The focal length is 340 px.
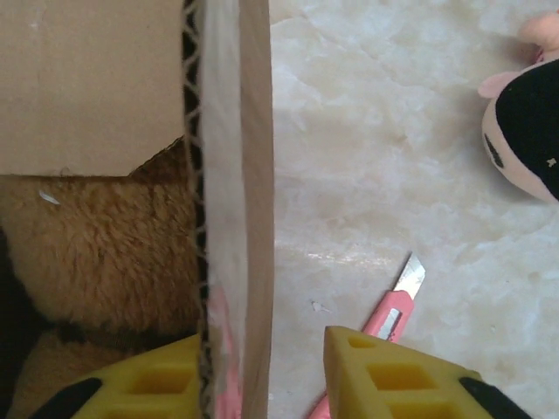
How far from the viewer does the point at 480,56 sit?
0.983 ft

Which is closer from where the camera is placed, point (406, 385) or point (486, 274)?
point (406, 385)

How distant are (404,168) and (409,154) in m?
0.013

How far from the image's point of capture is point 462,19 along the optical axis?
299 mm

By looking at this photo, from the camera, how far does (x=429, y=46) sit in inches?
11.59

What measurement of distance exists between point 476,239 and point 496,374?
11.6cm

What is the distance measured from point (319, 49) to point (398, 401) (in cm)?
28.0

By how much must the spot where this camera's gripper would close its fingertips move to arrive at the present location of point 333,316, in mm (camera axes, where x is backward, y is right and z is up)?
(-182, 42, -47)

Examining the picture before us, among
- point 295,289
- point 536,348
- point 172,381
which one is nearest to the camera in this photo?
point 172,381

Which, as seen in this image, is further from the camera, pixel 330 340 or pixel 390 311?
pixel 390 311

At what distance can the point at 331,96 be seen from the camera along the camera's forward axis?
28.3cm

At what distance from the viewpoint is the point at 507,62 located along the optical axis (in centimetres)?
30.2

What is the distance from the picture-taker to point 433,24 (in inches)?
11.64

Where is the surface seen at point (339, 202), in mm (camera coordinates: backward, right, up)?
(-280, 48, 9)

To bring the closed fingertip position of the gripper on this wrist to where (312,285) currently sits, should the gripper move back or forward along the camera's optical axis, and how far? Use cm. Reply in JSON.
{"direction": "forward", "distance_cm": 18.1}

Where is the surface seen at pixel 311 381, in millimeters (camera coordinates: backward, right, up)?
(-271, 25, -134)

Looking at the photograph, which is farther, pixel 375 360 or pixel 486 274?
pixel 486 274

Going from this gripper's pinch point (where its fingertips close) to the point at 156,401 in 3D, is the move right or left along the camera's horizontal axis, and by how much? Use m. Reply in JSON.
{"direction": "left", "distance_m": 0.022}

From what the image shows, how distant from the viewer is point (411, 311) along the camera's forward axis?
11.05 inches

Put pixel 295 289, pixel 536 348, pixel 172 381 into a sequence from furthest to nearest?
pixel 536 348
pixel 295 289
pixel 172 381

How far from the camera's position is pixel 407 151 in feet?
0.945

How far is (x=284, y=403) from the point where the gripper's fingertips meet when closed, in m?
0.209

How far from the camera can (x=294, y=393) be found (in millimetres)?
269

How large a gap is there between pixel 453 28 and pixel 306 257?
0.238 metres

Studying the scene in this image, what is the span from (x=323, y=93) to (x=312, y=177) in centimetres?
7.0

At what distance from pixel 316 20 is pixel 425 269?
0.743 ft

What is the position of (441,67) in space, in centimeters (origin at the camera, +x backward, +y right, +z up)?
(-29.5, 14.0, 12.6)
